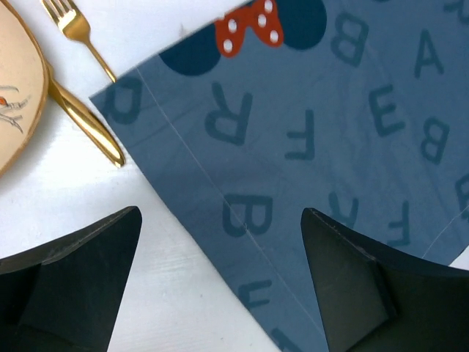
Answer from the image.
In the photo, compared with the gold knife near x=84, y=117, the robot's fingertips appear lower.
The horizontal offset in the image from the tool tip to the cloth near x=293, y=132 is 72 mm to the right.
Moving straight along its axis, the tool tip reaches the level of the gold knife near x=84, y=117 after 122 mm.
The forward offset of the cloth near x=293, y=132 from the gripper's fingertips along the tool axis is 158 mm.
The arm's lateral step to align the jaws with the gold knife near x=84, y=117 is 126 mm to the left.
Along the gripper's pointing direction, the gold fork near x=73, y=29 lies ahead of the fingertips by 178 mm.
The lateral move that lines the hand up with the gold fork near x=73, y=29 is 134 mm to the left.
